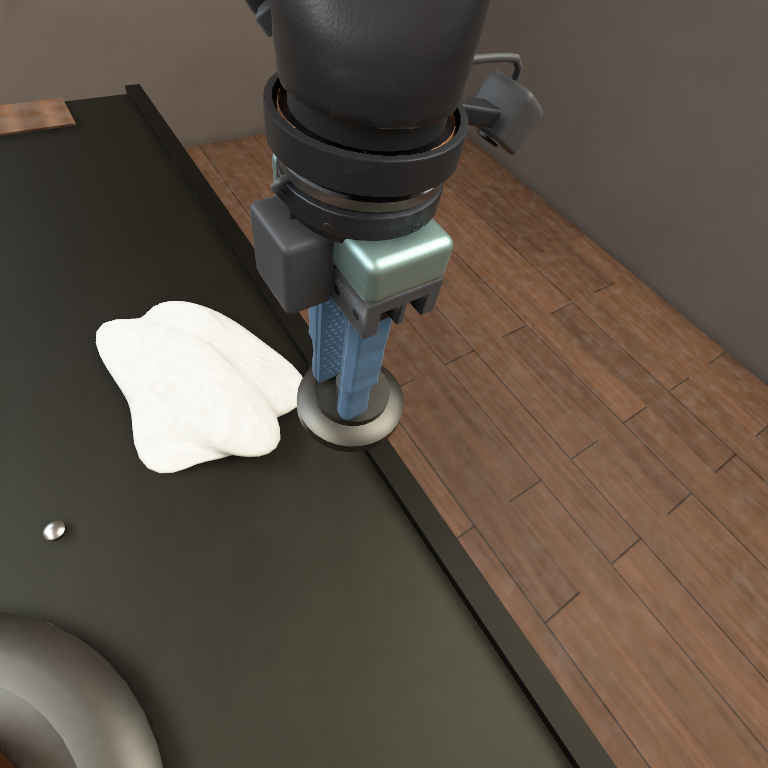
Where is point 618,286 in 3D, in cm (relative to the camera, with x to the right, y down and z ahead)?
(104.2, -43.3, 201.6)

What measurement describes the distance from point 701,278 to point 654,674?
4.883 feet

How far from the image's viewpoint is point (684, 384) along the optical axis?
68.54 inches

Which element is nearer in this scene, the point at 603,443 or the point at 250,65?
the point at 603,443

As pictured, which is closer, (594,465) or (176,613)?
(176,613)

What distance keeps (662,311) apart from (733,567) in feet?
3.504

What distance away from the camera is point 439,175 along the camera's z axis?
5.87 inches

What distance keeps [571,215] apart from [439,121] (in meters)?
2.390

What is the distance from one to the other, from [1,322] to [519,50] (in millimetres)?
2401

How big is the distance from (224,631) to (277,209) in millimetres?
429

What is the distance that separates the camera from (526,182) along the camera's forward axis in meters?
2.371

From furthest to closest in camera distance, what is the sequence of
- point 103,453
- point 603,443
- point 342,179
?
point 603,443
point 103,453
point 342,179

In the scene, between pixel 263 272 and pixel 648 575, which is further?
pixel 648 575

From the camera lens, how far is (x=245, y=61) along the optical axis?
2.001 meters

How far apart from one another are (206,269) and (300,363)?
23.3cm

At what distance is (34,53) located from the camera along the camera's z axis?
1.608 meters

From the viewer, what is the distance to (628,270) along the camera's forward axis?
209.2 cm

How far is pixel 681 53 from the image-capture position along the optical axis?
161.5 centimetres

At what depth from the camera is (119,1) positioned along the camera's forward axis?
163.0 centimetres

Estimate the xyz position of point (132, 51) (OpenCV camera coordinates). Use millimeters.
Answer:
(-973, -1287, 1756)

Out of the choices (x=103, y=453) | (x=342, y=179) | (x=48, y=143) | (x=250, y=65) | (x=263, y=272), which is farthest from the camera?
(x=250, y=65)

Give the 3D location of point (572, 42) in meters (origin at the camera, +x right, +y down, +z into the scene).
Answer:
(0.792, -1.435, 1.908)

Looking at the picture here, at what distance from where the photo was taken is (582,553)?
4.298 feet
